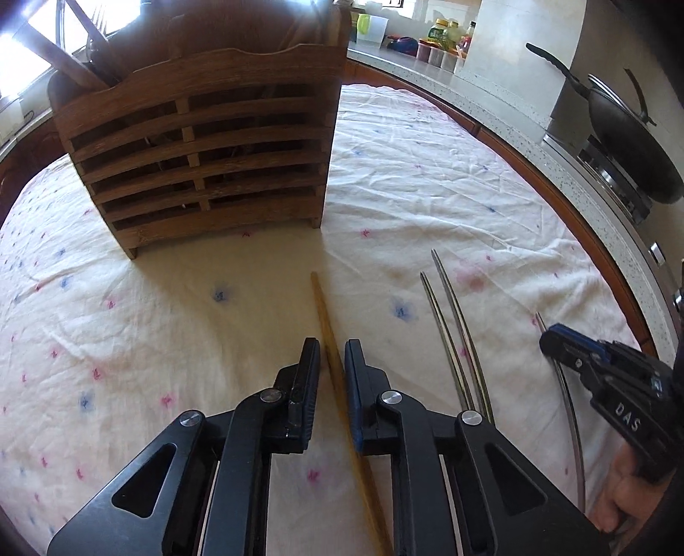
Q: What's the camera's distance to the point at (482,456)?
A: About 50 mm.
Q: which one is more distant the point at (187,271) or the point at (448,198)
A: The point at (448,198).
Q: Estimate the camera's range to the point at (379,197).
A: About 200 mm.
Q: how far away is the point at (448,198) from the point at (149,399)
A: About 266 mm.
